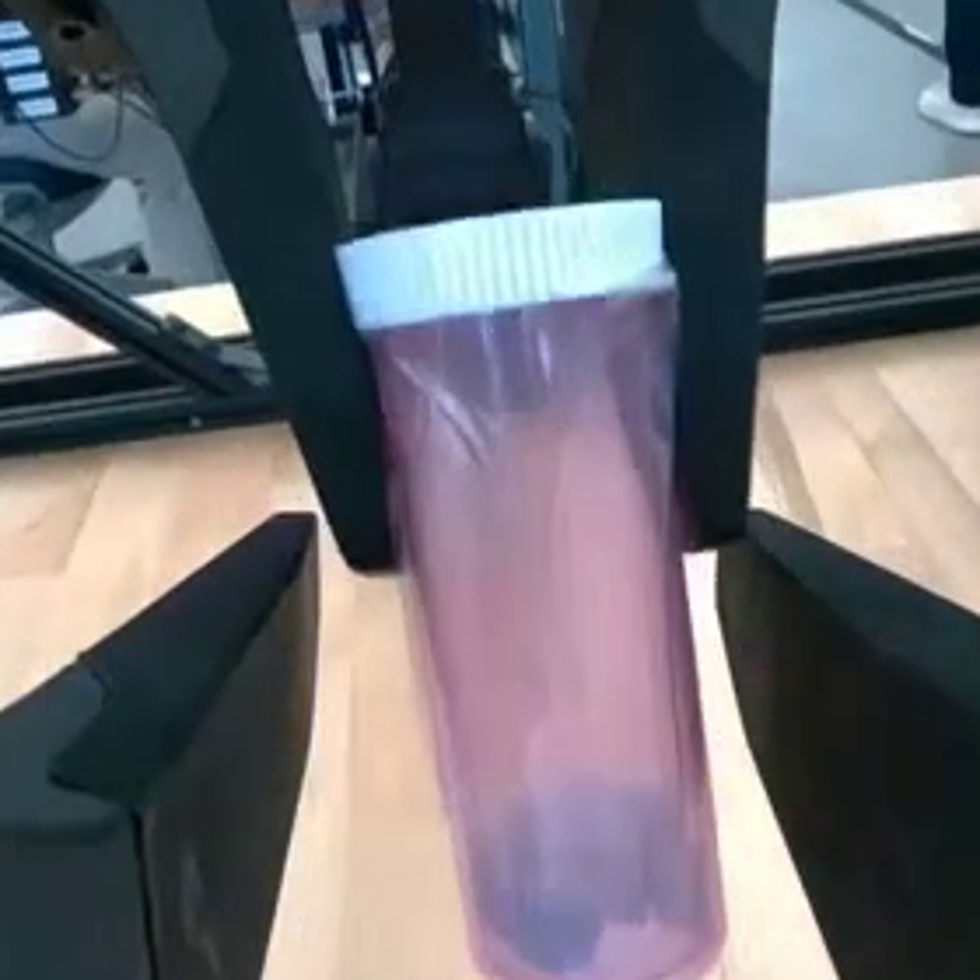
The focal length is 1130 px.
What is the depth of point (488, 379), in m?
0.08
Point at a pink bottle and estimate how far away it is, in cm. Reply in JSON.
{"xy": [512, 302], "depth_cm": 8.3}
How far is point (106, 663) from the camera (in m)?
0.07
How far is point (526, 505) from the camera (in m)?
0.09
